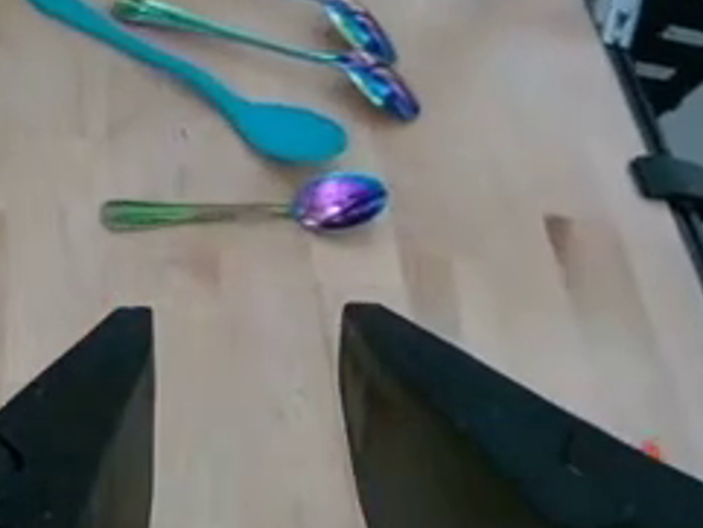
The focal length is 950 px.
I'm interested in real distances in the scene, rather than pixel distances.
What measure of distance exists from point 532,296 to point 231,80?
181 millimetres

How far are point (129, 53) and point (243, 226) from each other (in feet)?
0.340

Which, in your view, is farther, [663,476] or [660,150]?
[660,150]

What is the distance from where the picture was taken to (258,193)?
0.444 meters

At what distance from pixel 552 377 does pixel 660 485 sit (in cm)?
41.0

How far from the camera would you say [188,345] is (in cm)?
38.9

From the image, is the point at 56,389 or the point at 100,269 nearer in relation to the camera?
the point at 56,389

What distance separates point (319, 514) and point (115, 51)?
0.232 meters

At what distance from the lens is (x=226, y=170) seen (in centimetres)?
44.1

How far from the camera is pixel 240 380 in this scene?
39.3 cm

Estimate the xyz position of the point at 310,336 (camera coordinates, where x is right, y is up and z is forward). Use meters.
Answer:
(-0.020, -0.031, 0.419)

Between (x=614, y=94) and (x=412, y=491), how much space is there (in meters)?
0.557

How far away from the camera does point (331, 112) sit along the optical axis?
1.612 feet

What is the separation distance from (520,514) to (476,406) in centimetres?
1.4

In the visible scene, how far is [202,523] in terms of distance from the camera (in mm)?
357

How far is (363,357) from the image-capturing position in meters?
0.100

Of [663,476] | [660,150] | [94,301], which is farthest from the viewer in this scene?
[660,150]

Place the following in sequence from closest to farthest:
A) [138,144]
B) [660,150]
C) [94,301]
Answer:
[94,301] < [138,144] < [660,150]

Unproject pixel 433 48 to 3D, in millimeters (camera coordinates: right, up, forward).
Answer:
(45, 125, 555)

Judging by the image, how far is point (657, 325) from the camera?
525 millimetres

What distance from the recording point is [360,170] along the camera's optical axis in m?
0.480

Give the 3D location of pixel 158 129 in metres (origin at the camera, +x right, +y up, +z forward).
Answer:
(-0.090, 0.063, 0.433)

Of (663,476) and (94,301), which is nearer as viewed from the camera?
(663,476)
